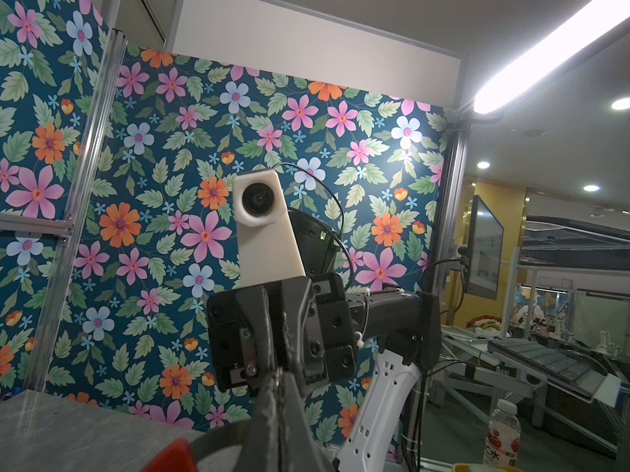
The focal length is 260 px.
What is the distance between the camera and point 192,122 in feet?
2.40

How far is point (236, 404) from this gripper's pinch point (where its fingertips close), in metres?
0.75

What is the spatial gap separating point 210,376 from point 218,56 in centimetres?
91.7

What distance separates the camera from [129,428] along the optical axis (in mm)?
556

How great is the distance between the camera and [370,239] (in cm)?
78.0

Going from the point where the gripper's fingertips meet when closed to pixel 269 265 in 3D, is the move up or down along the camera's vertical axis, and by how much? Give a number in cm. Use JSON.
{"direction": "up", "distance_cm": 3.1}

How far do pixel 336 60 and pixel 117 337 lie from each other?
1.04 m

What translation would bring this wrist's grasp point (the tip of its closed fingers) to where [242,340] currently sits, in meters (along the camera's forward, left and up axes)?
(0.083, 0.037, -0.015)

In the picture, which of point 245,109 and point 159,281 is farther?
point 245,109

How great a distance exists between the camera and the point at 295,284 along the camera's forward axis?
0.18 meters

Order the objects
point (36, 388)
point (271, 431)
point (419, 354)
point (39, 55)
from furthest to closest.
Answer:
point (36, 388)
point (39, 55)
point (419, 354)
point (271, 431)

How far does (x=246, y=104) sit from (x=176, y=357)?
70.7 centimetres

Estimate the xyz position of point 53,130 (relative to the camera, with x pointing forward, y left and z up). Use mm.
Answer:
(569, 642, 244)

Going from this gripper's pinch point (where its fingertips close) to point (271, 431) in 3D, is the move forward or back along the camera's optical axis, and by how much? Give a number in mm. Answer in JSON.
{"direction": "back", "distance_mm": 27}

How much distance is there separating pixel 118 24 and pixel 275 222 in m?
0.98

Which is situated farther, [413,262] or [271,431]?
[413,262]

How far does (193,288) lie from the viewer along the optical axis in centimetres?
70.7

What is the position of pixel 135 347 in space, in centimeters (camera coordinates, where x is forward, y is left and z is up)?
(67.2, 50.2, -29.1)

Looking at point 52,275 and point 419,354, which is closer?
point 419,354

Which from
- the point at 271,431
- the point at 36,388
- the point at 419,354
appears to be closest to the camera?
the point at 271,431

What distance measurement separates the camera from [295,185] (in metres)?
0.76

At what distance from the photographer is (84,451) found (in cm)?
46.8

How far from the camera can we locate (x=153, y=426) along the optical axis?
0.59 metres

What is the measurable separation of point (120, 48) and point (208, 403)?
99.2 cm

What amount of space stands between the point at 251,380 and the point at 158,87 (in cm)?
86.2

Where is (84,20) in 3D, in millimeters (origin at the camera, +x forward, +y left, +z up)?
(602, 585, 514)

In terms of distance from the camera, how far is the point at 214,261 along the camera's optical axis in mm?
719
